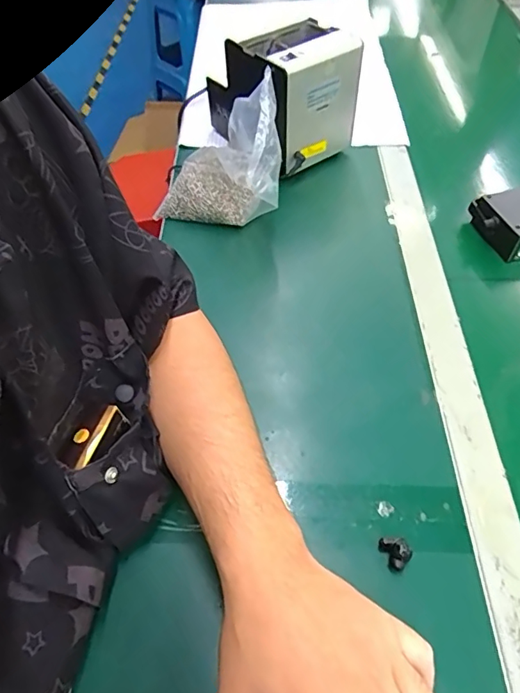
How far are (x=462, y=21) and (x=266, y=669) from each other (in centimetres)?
152.8

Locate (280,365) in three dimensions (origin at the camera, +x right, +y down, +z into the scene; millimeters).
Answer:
(21, 20, 515)

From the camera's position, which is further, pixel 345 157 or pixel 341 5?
pixel 341 5

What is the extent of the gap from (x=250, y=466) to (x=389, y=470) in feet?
0.47

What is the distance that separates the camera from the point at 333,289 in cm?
55.8

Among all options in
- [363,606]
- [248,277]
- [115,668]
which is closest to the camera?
[363,606]

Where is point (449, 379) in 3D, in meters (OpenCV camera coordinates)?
(0.184, 0.032, 0.474)

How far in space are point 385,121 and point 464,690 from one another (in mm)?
757

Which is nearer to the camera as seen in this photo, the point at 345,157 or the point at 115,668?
the point at 115,668

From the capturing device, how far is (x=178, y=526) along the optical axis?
399 mm

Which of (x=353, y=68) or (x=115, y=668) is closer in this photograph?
(x=115, y=668)

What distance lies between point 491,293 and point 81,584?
501mm

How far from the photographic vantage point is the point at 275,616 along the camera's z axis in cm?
28.4

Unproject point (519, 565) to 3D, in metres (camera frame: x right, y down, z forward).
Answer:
(0.197, 0.166, 0.369)

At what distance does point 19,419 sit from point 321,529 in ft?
0.81

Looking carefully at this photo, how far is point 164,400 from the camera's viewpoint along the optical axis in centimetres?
37.6

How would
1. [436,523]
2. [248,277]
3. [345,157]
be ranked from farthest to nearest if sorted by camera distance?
[345,157] → [248,277] → [436,523]

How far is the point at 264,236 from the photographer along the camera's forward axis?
610 mm

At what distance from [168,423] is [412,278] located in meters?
0.34

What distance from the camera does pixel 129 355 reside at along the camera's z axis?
1.190 ft

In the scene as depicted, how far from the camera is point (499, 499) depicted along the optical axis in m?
0.40

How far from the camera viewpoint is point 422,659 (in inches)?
11.72

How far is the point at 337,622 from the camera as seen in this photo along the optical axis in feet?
0.94
